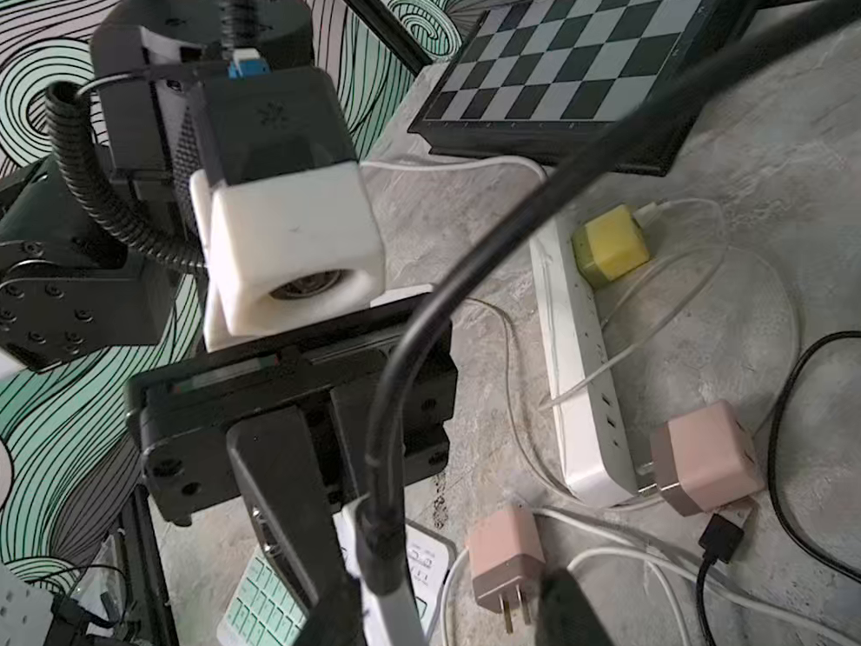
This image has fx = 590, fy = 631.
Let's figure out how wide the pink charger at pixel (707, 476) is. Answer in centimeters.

4.8 cm

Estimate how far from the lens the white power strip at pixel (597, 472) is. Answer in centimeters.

31.0 cm

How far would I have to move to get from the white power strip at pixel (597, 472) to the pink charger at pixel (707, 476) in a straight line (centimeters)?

5.3 cm

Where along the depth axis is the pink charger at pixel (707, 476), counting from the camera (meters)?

0.286 m

